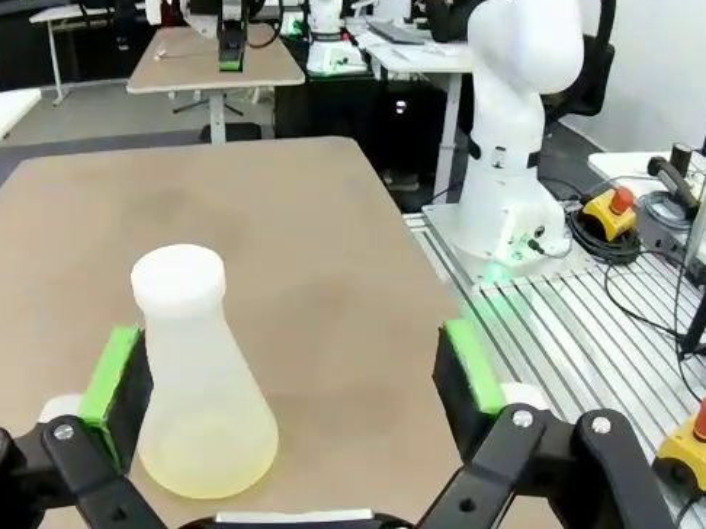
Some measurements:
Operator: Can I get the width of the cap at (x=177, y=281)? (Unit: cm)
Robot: ~5.0 cm.
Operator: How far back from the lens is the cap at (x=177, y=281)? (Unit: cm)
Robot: ~27.3 cm.
